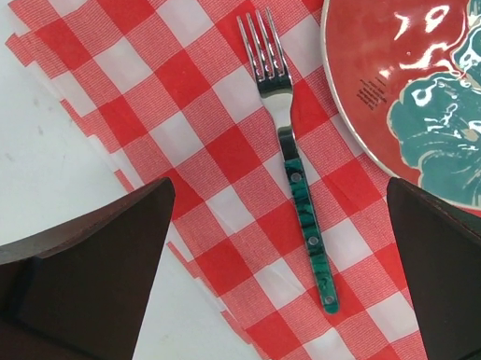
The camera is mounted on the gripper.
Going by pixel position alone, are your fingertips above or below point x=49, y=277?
above
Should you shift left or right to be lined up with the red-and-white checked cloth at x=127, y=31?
left
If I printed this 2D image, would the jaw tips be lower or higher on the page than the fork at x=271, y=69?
lower
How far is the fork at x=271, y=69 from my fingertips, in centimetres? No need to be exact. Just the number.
12
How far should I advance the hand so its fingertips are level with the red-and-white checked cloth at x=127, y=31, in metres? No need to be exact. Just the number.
0.14
